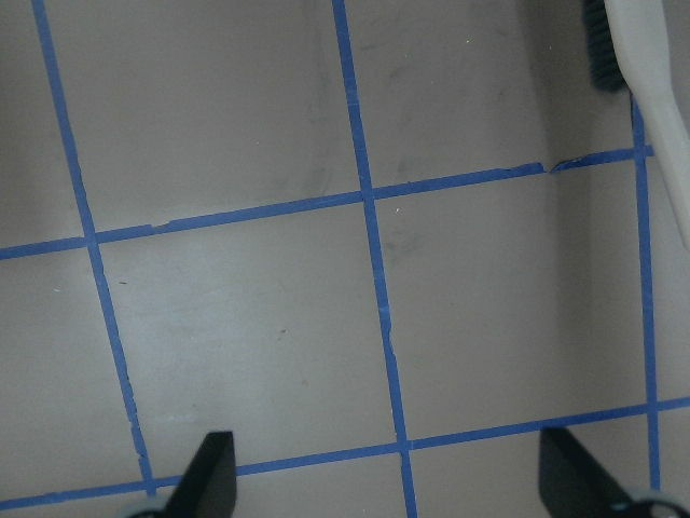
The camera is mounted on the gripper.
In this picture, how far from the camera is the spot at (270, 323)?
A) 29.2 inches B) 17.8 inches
B)

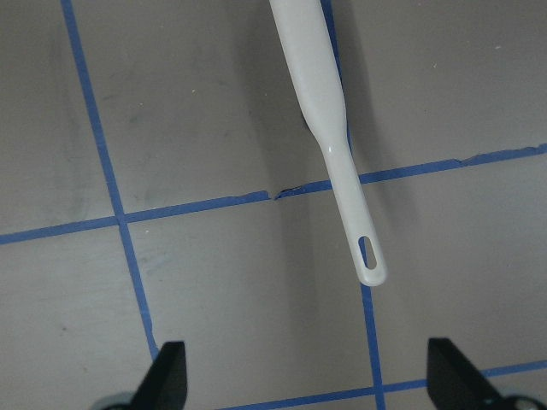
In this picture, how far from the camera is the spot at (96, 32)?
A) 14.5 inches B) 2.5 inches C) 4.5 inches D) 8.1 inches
A)

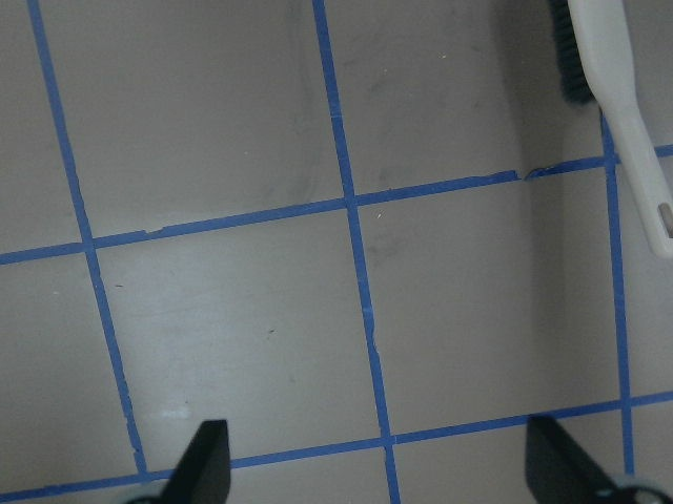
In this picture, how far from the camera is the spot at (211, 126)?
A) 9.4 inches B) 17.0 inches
B)

